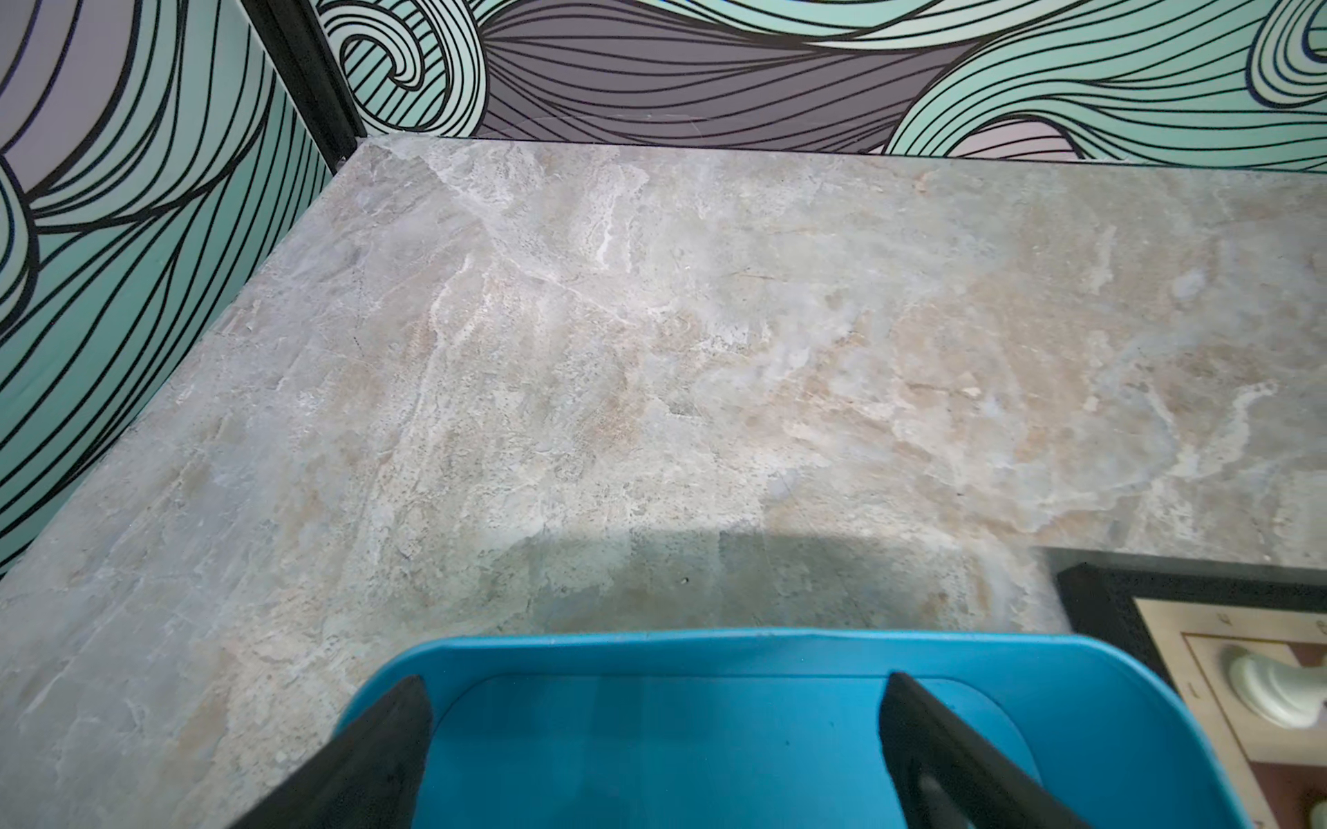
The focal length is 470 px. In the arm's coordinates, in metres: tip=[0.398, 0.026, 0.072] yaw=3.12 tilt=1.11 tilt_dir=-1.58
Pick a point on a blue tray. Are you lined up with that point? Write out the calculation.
Blue tray: at (707, 727)
Going straight down, the gripper lands at: (653, 733)
Error right in the image ~ 0.016 m
Error up in the image ~ 0.001 m
Image right, in the arm's axes = (cos(yaw), sin(yaw)) = (cos(3.12), sin(3.12)) = (-1.000, 0.022)
Image up, in the arm's axes = (-sin(yaw), cos(yaw)) = (-0.022, -1.000)
Move = error right * image right + error up * image up = 0.016 * (-1.000, 0.022) + 0.001 * (-0.022, -1.000) = (-0.016, -0.001) m
New position = tip + move = (0.398, 0.026) + (-0.016, -0.001) = (0.382, 0.025) m
Length of the move = sqrt((-0.016)**2 + (-0.001)**2) = 0.016 m
Lined up (within 0.02 m)? 0.016 < 0.02, so yes
